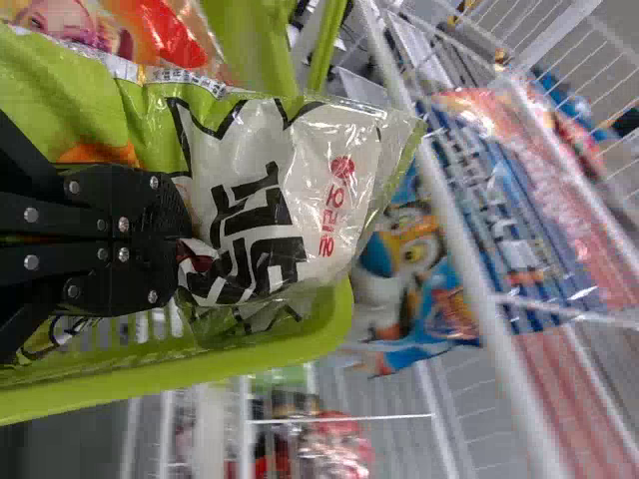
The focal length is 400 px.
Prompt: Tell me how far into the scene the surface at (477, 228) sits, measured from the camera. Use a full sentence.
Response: In this image, the depth of the surface at (477, 228) is roughly 36.1 cm.

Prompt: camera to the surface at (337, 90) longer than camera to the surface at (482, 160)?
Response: yep

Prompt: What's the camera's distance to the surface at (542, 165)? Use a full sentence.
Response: The distance from the camera to the surface at (542, 165) comes out to 40.3 cm.

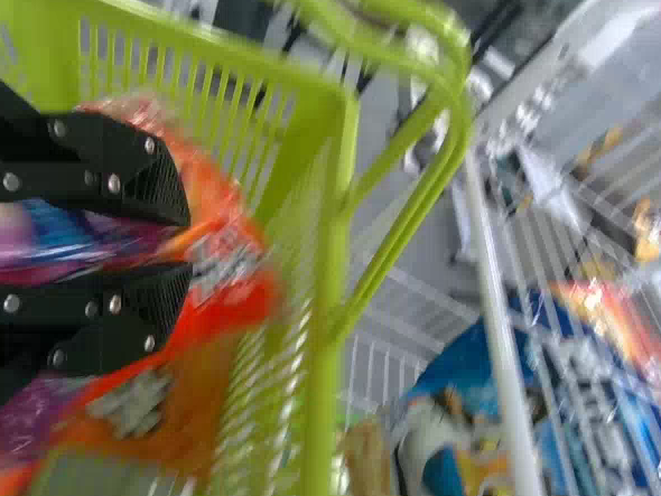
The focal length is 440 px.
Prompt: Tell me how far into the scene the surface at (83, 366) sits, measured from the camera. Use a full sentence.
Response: In this image, the depth of the surface at (83, 366) is roughly 12.0 cm.

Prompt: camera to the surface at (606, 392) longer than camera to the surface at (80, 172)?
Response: yep

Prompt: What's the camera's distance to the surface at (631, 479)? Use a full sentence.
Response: The distance from the camera to the surface at (631, 479) comes out to 28.8 cm.

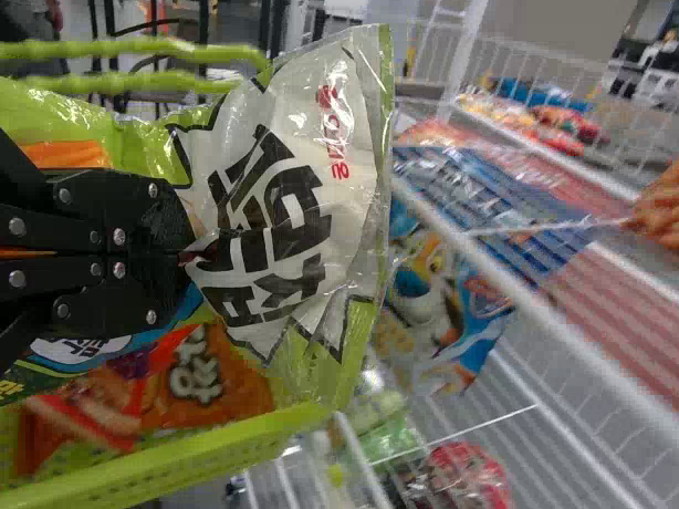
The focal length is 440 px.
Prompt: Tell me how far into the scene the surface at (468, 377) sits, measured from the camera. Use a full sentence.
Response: In this image, the depth of the surface at (468, 377) is roughly 51.7 cm.

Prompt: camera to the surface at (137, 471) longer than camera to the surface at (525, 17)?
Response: nope

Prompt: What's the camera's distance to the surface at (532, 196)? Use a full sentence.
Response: The distance from the camera to the surface at (532, 196) comes out to 46.2 cm.

